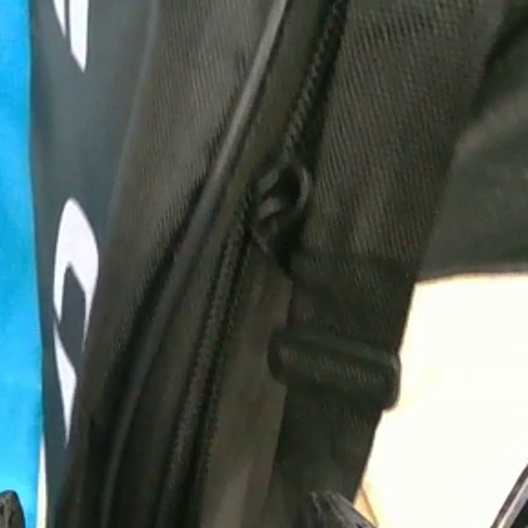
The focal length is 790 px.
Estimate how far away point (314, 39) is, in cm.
11.8
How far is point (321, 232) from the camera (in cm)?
12.2
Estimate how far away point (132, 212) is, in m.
0.126
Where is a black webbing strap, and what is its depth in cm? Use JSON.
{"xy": [428, 6], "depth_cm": 10.7}
